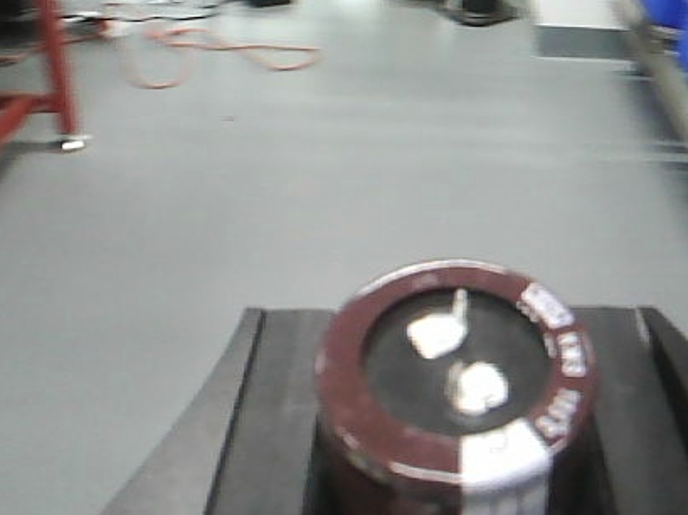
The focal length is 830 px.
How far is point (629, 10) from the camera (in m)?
2.40
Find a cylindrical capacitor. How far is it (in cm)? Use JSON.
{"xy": [455, 367], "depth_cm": 9.7}
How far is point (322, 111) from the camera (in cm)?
239.4
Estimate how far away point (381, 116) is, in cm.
238.5
